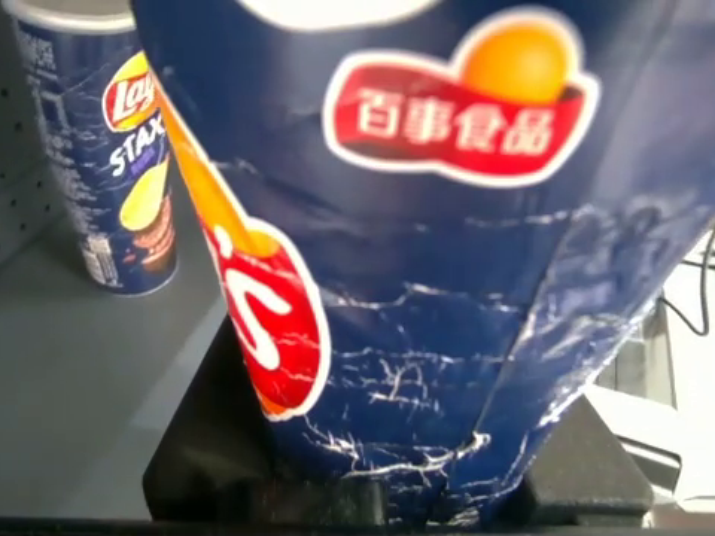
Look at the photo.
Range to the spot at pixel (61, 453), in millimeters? It's roughly 258 mm from the lens.
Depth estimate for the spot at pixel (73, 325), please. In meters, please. 0.309 m or so.
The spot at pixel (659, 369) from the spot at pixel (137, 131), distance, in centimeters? It comes to 41.5 cm.
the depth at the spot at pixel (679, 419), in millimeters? 381 mm or so.
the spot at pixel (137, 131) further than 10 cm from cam yes
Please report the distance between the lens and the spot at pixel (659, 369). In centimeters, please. 40.2 cm.
